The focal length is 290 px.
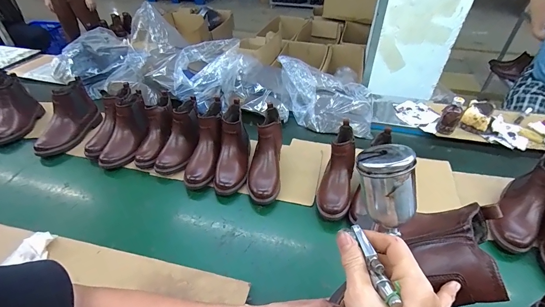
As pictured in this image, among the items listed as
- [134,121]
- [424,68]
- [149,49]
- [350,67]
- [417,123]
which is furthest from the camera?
[350,67]

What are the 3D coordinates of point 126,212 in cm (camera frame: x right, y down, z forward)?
(-41.7, 16.8, 82.3)

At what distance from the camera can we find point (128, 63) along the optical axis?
4.000 ft

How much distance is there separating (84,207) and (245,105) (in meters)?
0.62

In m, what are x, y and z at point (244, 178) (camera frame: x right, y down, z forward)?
(-0.083, 0.073, 0.839)

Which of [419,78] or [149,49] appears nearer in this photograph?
[149,49]

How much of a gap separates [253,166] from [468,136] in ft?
2.48

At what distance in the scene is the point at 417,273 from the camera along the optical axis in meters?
0.24

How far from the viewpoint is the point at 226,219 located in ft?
2.55

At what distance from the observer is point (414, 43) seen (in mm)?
1657

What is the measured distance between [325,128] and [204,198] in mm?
509

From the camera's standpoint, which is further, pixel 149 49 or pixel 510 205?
pixel 149 49

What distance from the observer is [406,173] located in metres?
0.27

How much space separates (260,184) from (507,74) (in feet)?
7.58

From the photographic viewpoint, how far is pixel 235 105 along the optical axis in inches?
37.45

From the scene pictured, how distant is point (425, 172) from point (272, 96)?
0.59 metres

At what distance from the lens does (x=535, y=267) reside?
0.67m

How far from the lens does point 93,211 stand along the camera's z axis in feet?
2.73

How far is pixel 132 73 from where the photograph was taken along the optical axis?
122.5 centimetres

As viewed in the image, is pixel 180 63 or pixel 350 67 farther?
pixel 350 67

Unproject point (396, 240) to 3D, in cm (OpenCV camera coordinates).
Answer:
(11.6, 8.2, 27.1)

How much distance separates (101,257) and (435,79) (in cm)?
190.3

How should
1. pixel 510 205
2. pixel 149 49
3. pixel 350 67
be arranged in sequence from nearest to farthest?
1. pixel 510 205
2. pixel 149 49
3. pixel 350 67
